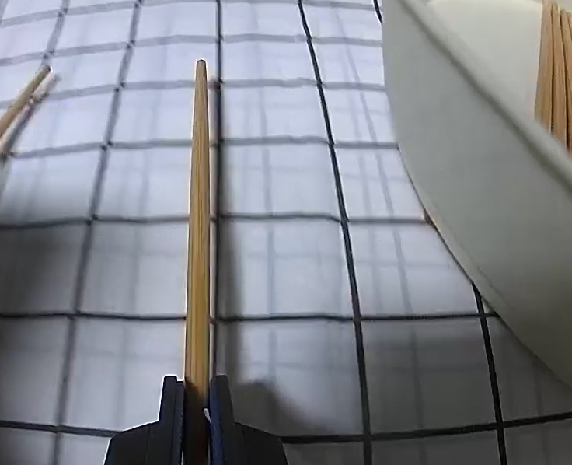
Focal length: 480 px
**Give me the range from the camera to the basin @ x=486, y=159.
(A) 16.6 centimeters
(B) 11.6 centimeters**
B

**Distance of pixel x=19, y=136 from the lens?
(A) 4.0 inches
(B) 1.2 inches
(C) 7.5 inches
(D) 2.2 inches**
C

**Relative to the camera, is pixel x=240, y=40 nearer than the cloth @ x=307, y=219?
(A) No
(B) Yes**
A

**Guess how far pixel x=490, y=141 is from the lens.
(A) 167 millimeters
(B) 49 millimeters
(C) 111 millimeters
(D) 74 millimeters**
C

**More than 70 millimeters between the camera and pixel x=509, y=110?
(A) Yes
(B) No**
A

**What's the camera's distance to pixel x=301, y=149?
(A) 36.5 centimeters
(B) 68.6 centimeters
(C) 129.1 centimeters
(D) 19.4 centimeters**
D

